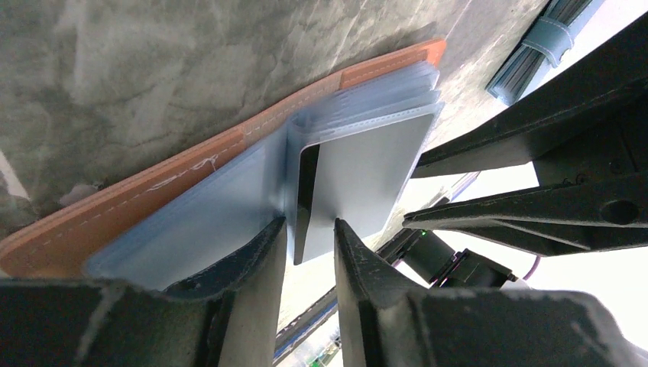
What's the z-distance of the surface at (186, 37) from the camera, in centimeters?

6.8 cm

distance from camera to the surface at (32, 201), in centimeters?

6.7 cm

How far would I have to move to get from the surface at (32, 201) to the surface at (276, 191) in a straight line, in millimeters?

73 mm

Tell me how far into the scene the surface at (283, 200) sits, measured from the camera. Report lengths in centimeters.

13.5 cm

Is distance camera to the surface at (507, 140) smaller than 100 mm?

no

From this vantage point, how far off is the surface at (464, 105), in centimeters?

26.4 cm

